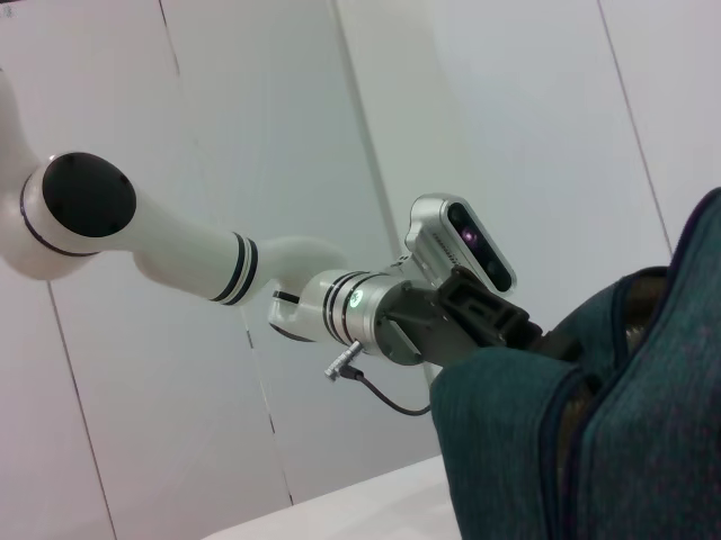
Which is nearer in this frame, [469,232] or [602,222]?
[469,232]

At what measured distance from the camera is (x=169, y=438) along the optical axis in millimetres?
1505

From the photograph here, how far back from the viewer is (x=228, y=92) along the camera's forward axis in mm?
1553

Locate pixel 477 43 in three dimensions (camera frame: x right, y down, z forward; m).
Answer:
(0.163, -0.344, 1.029)

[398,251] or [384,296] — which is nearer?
[384,296]

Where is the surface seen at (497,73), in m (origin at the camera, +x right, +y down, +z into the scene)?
(0.188, -0.290, 0.999)

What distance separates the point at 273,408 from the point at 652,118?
105.9cm

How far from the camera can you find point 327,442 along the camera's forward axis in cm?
154.9

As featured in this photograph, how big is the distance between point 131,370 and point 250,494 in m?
0.38

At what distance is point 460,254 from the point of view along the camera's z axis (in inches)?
19.05

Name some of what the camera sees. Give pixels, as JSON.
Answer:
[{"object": "bag", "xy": [631, 428]}]

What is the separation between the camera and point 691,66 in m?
0.69

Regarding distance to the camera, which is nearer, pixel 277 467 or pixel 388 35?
pixel 388 35

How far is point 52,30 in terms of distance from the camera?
149.8 cm

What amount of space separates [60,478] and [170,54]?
0.96 m

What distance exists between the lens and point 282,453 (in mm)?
1538

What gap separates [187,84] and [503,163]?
83.0 cm

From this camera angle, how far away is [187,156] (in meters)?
1.53
